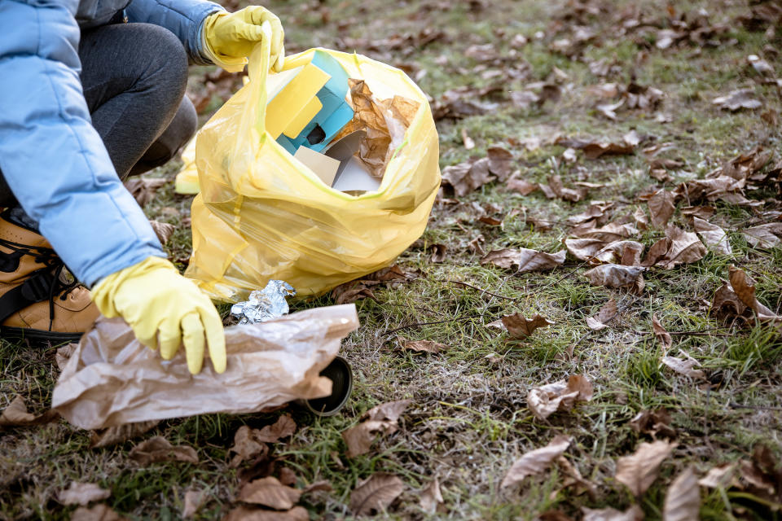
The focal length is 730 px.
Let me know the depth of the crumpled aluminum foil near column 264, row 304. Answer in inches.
Its depth is about 40.4 in.

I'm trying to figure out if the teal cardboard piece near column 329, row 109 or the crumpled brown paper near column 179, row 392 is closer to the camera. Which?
Closer: the crumpled brown paper

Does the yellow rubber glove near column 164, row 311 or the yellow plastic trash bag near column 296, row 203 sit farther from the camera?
Farther: the yellow plastic trash bag

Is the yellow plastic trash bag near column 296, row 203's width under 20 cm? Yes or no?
no

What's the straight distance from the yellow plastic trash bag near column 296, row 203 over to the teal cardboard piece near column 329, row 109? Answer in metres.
It's about 0.265 m.

